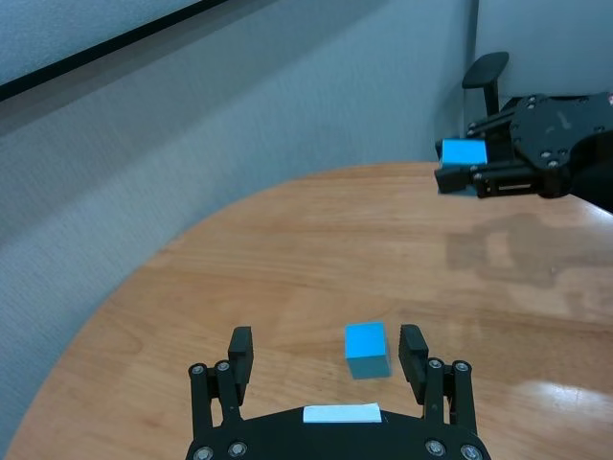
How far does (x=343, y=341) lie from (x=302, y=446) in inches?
9.13

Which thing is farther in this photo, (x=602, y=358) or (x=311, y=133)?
(x=311, y=133)

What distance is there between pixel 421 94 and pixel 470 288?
0.849 metres

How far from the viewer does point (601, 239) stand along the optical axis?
32.7 cm

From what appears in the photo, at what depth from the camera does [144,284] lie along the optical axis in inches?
18.58

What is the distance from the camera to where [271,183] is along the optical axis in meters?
0.665

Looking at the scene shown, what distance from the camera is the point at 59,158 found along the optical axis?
1.338 feet

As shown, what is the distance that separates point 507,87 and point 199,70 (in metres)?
1.060

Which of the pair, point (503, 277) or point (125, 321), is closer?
point (503, 277)

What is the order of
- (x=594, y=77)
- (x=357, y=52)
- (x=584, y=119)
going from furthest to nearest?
(x=594, y=77)
(x=357, y=52)
(x=584, y=119)

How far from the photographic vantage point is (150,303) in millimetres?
440

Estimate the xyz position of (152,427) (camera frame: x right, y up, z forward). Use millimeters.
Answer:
(-126, -163, 314)

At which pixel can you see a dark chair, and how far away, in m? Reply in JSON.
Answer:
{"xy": [488, 80], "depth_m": 1.003}

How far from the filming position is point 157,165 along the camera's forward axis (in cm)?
49.6

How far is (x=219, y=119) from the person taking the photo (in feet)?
1.820

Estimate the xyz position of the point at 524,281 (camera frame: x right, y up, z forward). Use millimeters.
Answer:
(189, -40, 318)

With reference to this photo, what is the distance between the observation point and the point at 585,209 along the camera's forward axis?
1.174 feet

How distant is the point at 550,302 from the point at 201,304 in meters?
0.331
